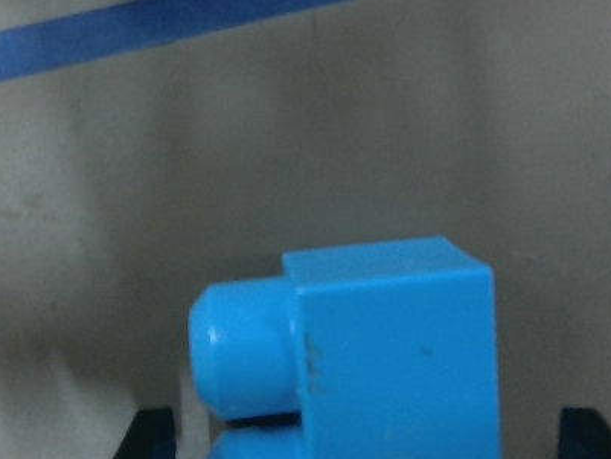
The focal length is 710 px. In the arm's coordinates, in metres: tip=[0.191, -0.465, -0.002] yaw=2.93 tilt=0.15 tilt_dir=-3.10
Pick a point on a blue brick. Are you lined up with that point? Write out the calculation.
Blue brick: at (361, 398)
Spot straight below the gripper: (372, 427)
Offset right in the picture ≈ -0.008 m
Offset up in the picture ≈ 0.019 m
Picture right, in the arm's axes = (cos(yaw), sin(yaw)) = (cos(2.93), sin(2.93)) = (-0.978, 0.210)
Picture up, in the arm's axes = (-sin(yaw), cos(yaw)) = (-0.210, -0.978)
Move = offset right × picture right + offset up × picture up = -0.008 × (-0.978, 0.210) + 0.019 × (-0.210, -0.978) = (0.004, -0.020) m
New position = tip + move = (0.191, -0.465) + (0.004, -0.020) = (0.195, -0.485) m
Length of the move = √(0.004² + (-0.020)²) = 0.02040 m
Lined up (within 0.02 m)? 0.02040 ≥ 0.02, so no
